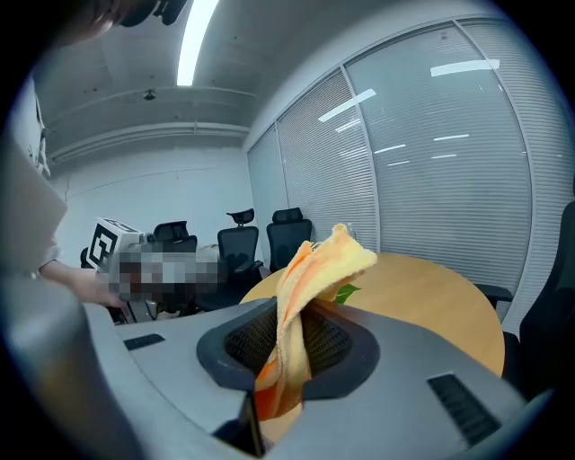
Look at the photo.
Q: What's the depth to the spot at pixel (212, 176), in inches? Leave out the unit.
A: 92.0
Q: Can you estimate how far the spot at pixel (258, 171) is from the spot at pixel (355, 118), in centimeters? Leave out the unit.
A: 179.4
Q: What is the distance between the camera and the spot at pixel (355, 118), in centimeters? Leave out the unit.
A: 86.0
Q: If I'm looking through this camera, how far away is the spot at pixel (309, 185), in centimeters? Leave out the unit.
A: 141.5
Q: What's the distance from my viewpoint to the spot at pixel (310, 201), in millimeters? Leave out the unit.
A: 1451
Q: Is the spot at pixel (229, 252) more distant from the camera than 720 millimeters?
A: yes
